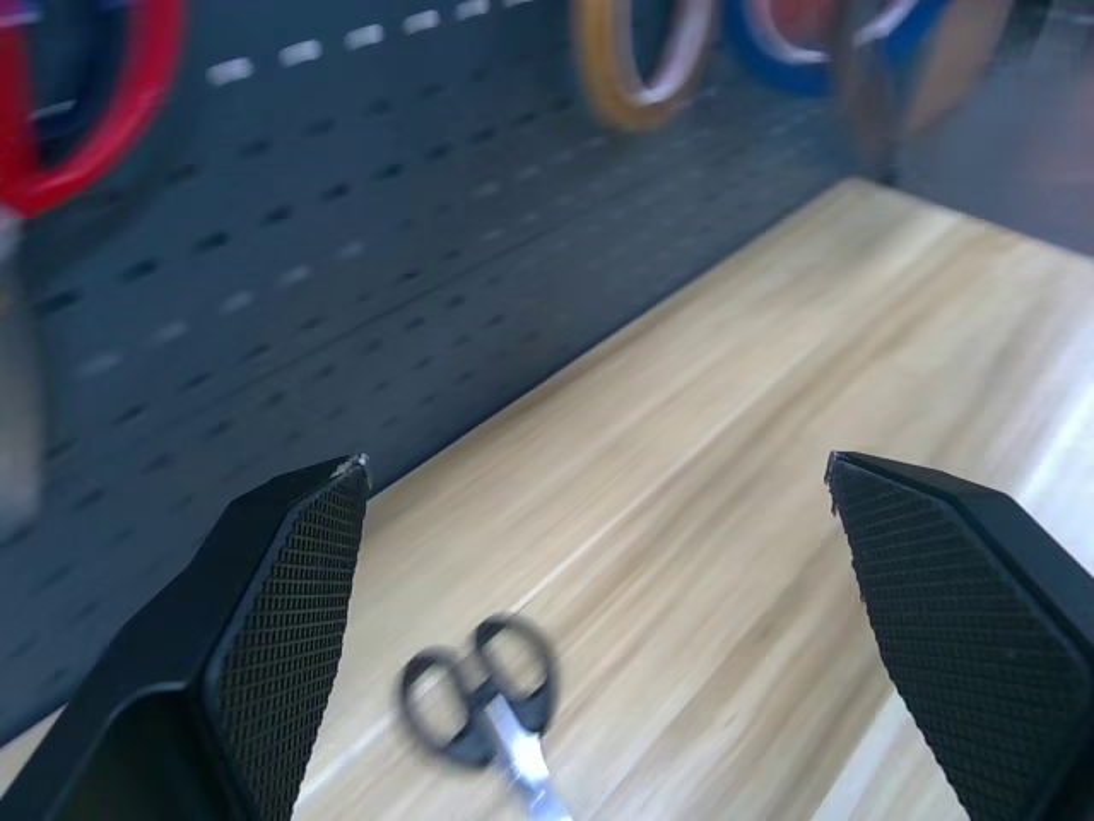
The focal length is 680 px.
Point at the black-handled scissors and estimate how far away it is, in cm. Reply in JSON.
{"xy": [503, 727], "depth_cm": 26.2}
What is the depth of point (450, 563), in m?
0.314
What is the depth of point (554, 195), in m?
0.326
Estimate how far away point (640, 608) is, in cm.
30.1
